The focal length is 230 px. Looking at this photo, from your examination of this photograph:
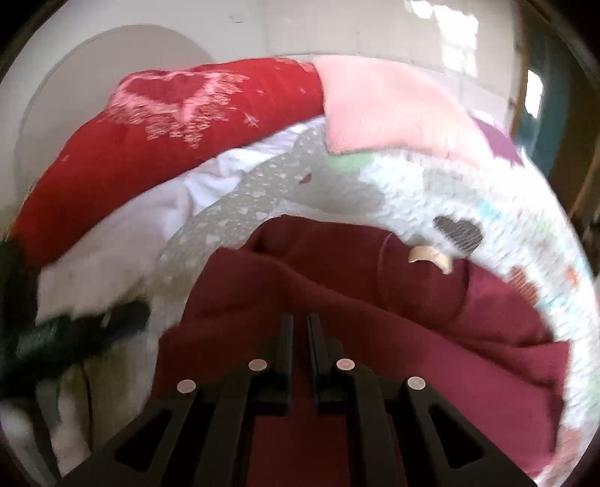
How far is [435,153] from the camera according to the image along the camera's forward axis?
384 mm

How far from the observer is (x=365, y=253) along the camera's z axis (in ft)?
0.701

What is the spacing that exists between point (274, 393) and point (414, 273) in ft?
0.603

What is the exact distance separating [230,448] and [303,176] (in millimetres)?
352

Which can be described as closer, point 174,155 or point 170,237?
point 170,237

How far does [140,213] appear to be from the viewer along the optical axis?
1.006 feet

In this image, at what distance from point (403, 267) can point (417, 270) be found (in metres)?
0.016

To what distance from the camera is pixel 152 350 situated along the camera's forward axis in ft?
0.583

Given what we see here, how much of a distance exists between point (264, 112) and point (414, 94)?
0.326 meters

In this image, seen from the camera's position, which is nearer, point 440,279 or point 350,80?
point 440,279

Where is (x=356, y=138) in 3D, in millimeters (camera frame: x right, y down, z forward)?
(110, -224, 373)

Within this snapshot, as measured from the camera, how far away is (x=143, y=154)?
0.983 ft

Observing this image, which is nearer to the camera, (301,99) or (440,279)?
(440,279)

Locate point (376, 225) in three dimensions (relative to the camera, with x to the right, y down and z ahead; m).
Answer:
(0.096, -0.041, 0.265)

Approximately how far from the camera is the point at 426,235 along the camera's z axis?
0.247 m

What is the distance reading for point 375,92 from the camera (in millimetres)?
342

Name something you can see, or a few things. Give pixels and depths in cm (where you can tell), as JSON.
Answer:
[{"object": "tan label", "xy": [431, 257], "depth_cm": 21.4}, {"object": "dark red garment", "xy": [337, 284]}]

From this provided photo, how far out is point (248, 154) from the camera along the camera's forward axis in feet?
1.329
